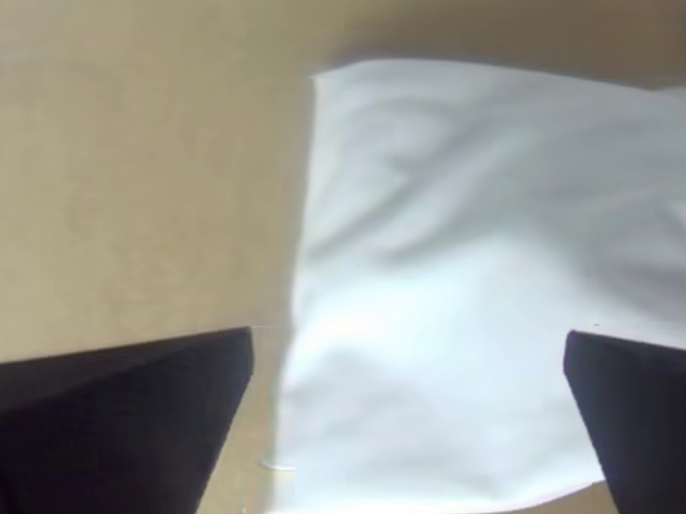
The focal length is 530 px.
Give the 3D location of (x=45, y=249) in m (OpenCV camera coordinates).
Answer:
(-0.130, -0.001, 0.207)

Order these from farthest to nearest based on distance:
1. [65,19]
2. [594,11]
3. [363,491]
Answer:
[594,11] > [65,19] > [363,491]

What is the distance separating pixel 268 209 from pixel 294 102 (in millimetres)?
61

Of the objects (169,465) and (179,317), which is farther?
(179,317)

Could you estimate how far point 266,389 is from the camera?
0.218 m

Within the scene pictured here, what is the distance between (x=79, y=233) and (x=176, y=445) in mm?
163

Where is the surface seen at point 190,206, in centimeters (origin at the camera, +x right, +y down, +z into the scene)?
(-6.9, -2.2, 23.3)

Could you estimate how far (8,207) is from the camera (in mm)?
206

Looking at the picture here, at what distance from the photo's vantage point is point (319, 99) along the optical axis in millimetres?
265

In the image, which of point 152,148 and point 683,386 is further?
point 152,148

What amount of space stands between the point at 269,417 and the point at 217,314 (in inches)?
1.91

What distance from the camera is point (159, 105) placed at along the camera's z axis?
0.795ft

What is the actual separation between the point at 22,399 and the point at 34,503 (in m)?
0.012

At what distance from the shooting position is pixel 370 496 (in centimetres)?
20.8

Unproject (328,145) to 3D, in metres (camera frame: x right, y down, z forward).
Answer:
(-0.007, -0.053, 0.253)

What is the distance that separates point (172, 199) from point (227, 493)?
128 millimetres

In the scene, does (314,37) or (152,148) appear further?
(314,37)

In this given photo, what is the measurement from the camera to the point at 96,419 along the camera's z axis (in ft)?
0.204

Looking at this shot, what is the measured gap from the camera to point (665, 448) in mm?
66

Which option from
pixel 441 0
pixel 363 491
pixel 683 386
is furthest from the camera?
pixel 441 0

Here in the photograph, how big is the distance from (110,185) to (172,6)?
11.1 centimetres

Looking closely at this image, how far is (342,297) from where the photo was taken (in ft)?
0.741

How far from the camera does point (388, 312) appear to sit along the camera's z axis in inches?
8.70
